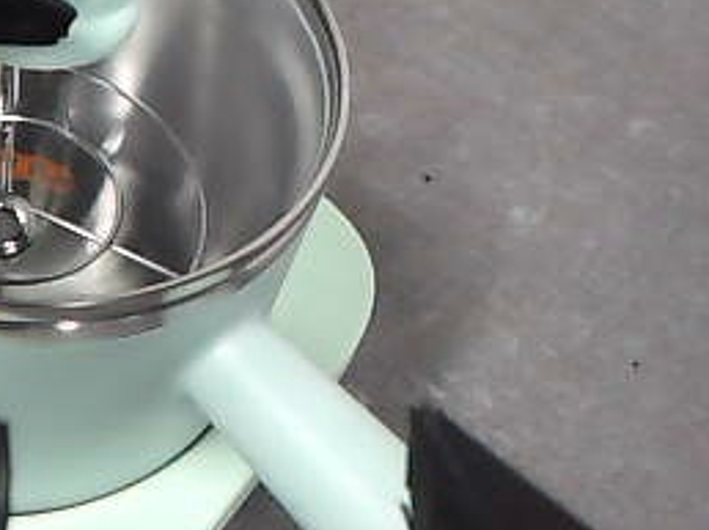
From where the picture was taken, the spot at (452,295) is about 0.469 metres away.
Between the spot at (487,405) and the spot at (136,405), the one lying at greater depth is the spot at (487,405).
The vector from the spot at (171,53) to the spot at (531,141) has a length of 0.232 metres.
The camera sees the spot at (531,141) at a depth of 0.531 metres.
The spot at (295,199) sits 0.293 metres from the camera.
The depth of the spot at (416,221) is 0.486 metres.
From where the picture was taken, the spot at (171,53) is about 0.336 metres away.
